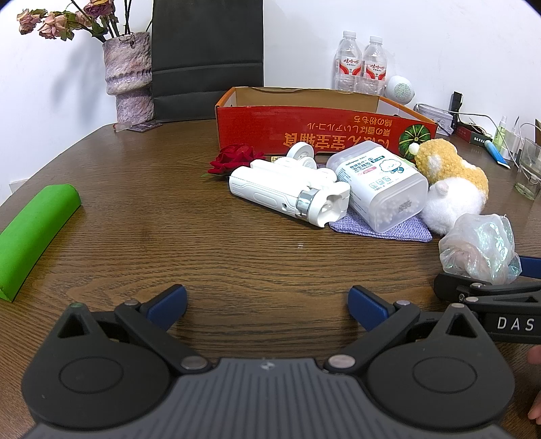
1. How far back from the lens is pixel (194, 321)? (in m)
0.141
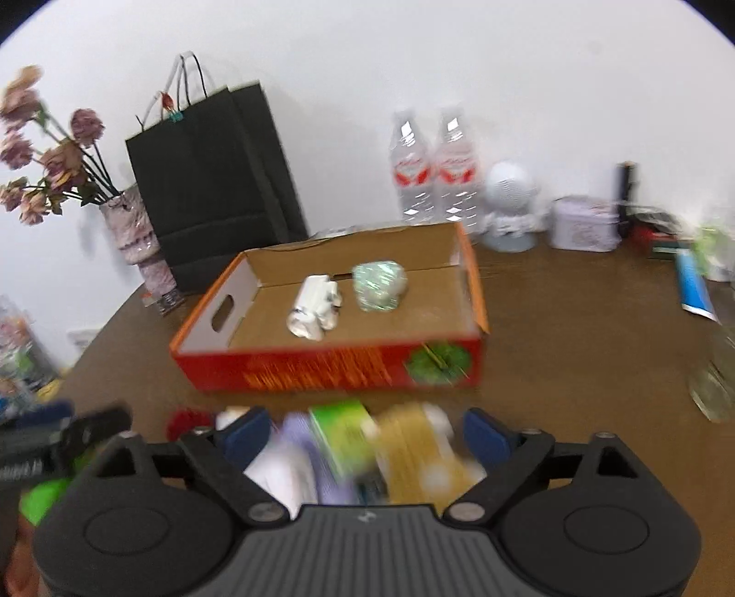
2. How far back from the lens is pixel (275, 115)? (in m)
0.469
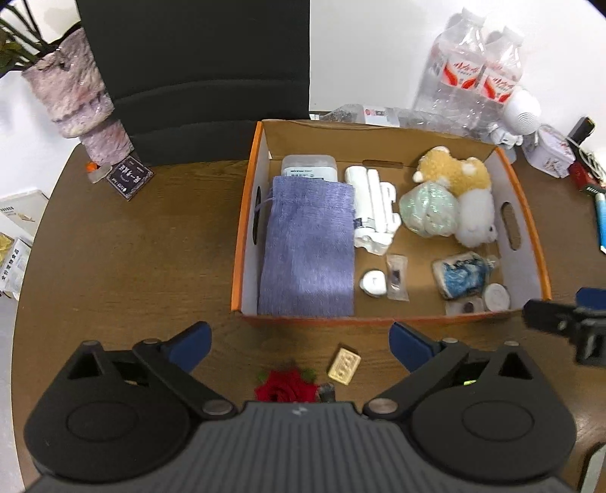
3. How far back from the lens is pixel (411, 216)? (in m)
0.300
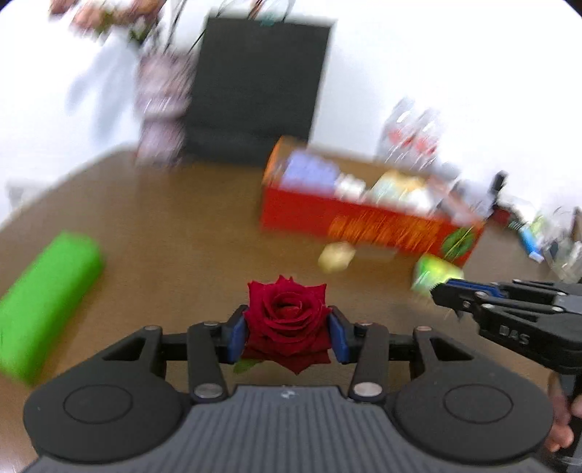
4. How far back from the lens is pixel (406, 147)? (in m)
0.556
